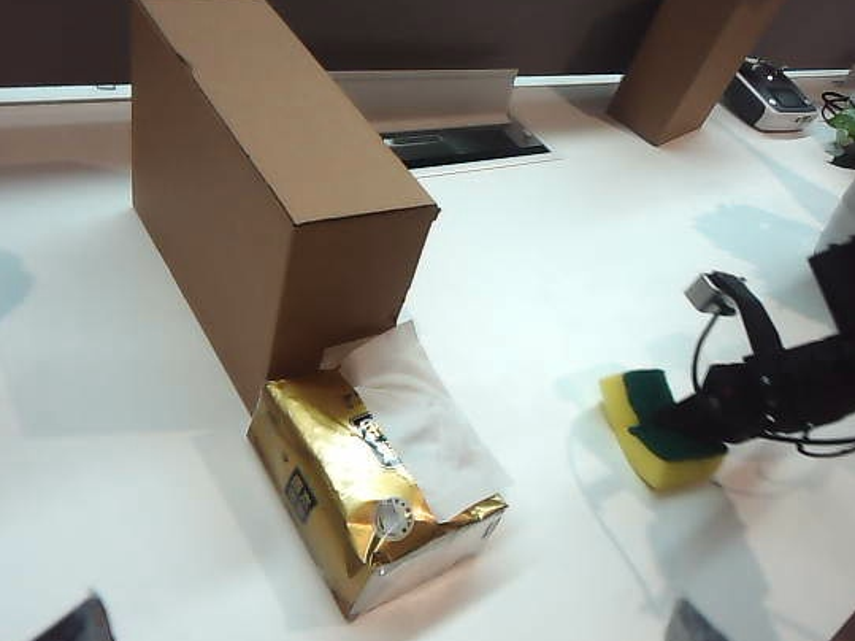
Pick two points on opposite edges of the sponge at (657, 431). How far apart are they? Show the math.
Actual size: about 10.5 cm
Edge pixels: (611, 376), (698, 481)
Apparent size = sqrt((698 - 611)^2 + (481 - 376)^2) = 136 px
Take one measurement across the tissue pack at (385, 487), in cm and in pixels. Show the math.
Actual size: about 13.9 cm
Edge pixels: (323, 371), (433, 575)
Apparent size = sqrt((433 - 323)^2 + (575 - 371)^2) = 232 px
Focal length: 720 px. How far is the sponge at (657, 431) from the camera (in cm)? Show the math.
Depth = focal length * actual size / apparent size = 720 * 10.5 / 136 = 55.6 cm
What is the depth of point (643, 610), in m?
0.478
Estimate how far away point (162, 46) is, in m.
0.442
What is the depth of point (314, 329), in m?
0.427
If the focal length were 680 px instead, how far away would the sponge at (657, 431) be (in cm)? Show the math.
Depth = focal length * actual size / apparent size = 680 * 10.5 / 136 = 52.5 cm
